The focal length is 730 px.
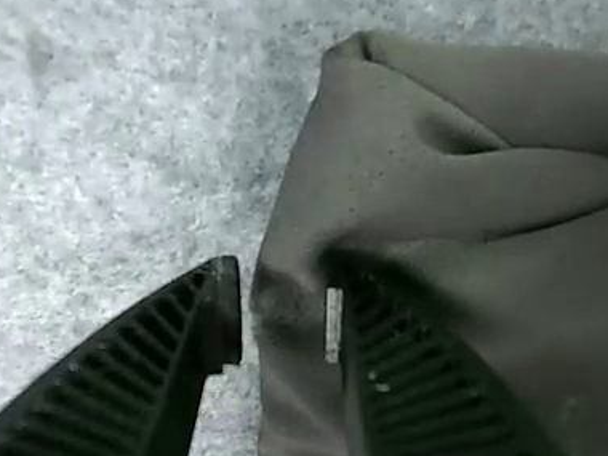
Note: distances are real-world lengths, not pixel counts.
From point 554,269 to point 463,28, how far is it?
4.8 cm

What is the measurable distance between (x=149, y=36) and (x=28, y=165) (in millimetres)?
34

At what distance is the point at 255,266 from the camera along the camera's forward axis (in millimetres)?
139

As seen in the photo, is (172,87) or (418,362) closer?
(418,362)

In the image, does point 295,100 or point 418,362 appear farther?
point 295,100

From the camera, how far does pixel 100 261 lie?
0.143m

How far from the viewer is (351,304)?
0.122 metres

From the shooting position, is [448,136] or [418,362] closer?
[418,362]

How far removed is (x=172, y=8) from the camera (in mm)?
125

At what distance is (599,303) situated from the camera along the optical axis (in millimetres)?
143

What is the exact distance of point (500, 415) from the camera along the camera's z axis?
94mm

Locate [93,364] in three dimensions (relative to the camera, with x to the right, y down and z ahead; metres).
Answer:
(-0.029, 0.019, 0.102)

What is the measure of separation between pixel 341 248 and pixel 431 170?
22 millimetres

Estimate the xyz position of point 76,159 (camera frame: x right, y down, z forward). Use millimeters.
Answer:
(-43, -13, 135)

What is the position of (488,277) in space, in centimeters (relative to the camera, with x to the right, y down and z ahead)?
(3.4, 0.9, 13.9)

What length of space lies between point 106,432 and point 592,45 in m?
0.103

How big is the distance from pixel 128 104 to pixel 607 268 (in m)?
0.094

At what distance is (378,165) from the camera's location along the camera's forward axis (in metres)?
0.131

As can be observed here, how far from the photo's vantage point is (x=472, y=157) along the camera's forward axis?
13.2 cm

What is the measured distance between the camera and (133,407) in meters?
0.097
